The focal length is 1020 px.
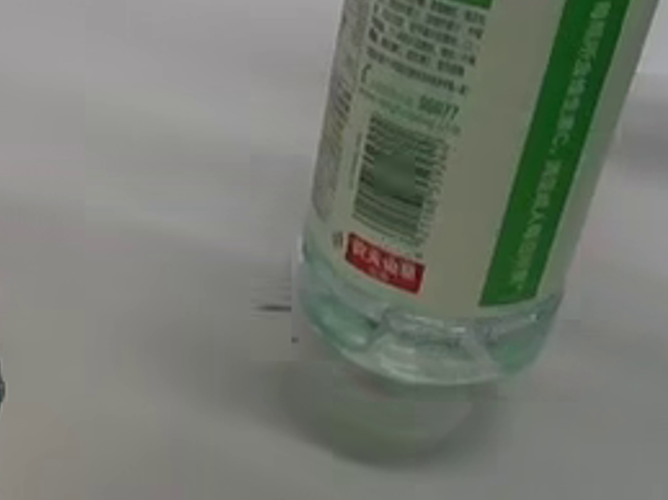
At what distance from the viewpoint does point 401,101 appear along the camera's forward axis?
203mm

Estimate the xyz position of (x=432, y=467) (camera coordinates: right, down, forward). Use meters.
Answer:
(0.023, 0.052, 0.245)

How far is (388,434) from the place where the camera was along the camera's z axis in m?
0.252

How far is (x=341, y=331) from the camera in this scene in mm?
237

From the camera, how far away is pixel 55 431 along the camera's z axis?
0.782 ft

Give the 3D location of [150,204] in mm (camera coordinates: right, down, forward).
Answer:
(-59, -14, 323)

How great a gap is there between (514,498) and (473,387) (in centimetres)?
2.7

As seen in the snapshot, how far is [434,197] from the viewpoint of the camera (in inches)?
8.27

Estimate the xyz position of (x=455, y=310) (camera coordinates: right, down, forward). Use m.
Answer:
(0.025, 0.013, 0.224)

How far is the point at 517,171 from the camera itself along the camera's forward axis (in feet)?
0.676

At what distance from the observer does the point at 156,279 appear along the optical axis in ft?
0.956

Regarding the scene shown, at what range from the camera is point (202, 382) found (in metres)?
0.259

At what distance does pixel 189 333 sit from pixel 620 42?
0.135 meters

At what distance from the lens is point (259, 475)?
0.235 meters
